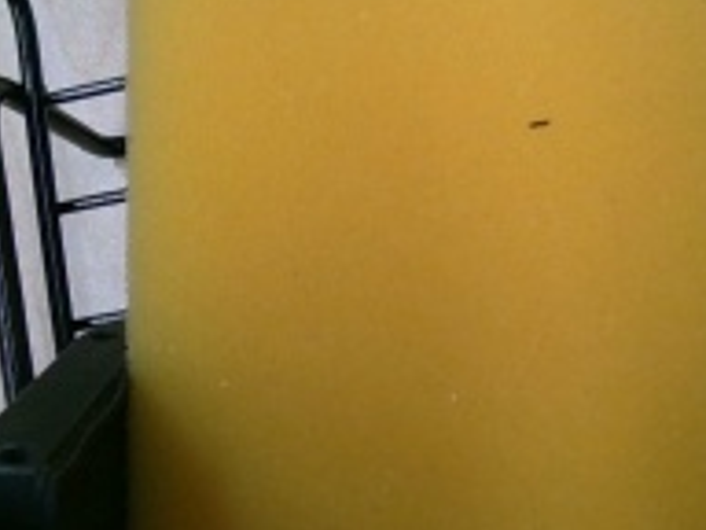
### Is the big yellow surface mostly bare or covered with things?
mostly bare

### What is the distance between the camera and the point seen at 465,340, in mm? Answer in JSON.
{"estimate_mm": 67}

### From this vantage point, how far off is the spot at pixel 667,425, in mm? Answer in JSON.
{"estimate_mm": 66}

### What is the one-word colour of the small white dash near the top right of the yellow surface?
Black

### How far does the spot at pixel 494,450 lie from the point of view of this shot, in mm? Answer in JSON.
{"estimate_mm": 66}

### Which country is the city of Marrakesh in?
Morocco

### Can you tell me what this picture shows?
A plain yellow surface with a small dark mark fills most of the view, with black bars and a dark object along the left edge.

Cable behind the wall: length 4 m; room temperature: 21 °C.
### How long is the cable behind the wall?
4 m

